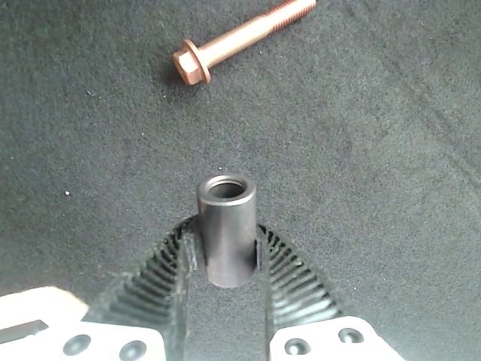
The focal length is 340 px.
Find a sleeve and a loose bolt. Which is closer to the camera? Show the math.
Sleeve: at (226, 218), depth ≈ 10.6 cm
Loose bolt: at (240, 37), depth ≈ 16.0 cm
Depths: 10.6 < 16.0
Closer to the camera: sleeve
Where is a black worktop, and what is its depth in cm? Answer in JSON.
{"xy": [376, 150], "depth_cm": 19.9}
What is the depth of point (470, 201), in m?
0.221
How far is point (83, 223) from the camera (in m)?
0.168
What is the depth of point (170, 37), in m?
0.165
